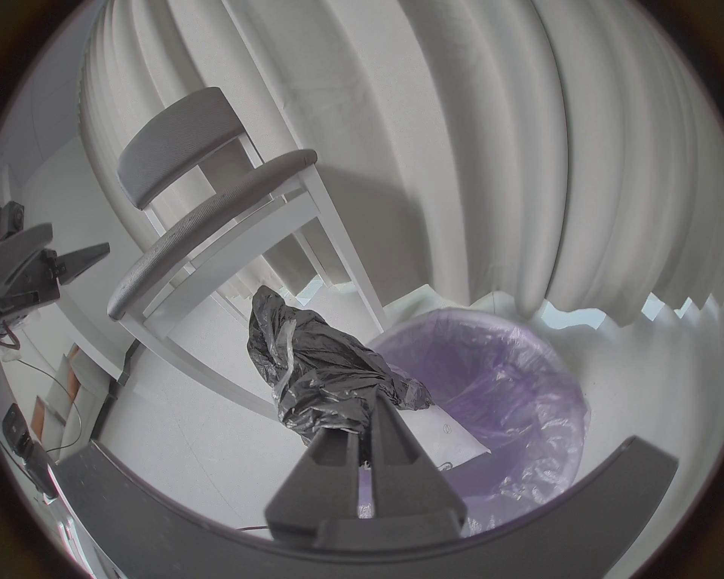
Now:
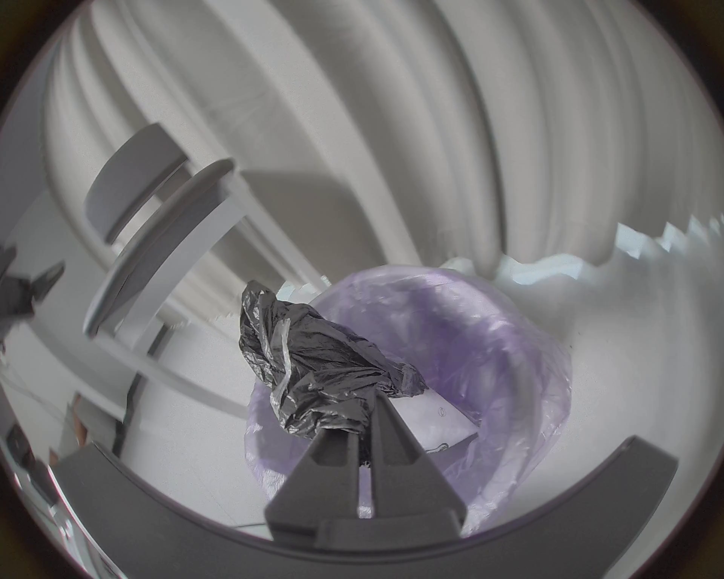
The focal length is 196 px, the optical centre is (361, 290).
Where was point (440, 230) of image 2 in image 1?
[493, 264]
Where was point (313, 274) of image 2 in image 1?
[366, 284]
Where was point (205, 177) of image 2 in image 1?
[285, 166]
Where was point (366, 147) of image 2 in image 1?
[455, 175]
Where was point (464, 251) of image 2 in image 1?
[508, 288]
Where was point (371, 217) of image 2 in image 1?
[432, 239]
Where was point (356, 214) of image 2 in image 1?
[415, 231]
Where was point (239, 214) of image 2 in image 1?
[311, 214]
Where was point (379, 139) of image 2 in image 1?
[468, 170]
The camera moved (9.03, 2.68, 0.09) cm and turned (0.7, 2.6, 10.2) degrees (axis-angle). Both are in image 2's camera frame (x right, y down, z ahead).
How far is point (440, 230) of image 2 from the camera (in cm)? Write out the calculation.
Match in image 1: (493, 264)
Lens distortion: too large to triangulate
Depth ≈ 39.1 cm
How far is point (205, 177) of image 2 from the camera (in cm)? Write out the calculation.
Match in image 1: (285, 166)
Lens distortion: too large to triangulate
Depth ≈ 20.5 cm
